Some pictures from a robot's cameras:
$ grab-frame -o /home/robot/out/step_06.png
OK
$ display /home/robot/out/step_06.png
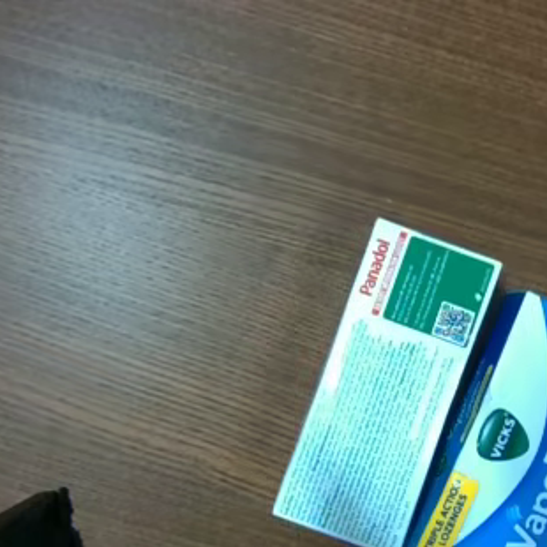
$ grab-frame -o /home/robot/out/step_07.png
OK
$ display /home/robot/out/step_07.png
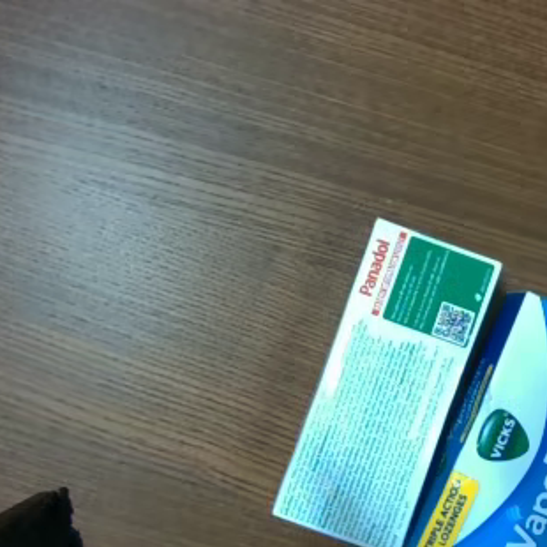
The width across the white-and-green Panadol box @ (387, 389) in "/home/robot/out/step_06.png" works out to 5.0 cm.
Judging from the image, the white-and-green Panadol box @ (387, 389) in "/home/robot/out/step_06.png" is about 11.8 cm long.
